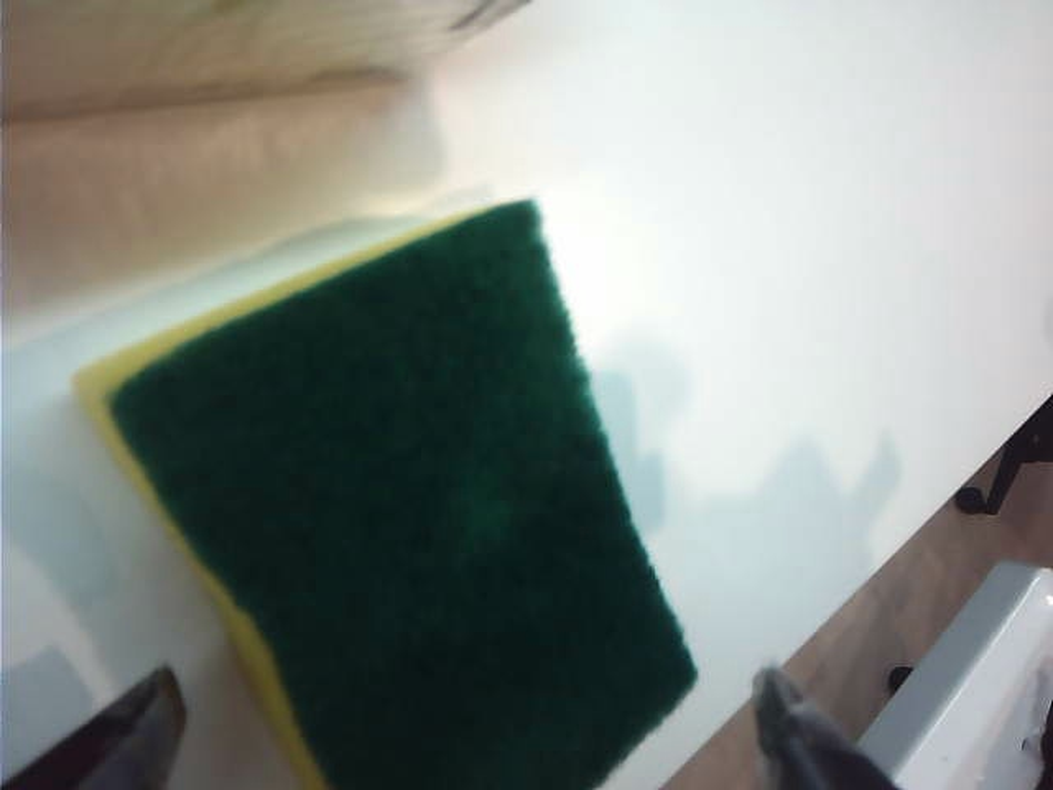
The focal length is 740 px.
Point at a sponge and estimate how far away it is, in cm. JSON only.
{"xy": [410, 527], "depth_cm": 11.2}
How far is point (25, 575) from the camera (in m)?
0.11
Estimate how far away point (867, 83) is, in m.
0.23
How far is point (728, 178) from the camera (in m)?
0.19
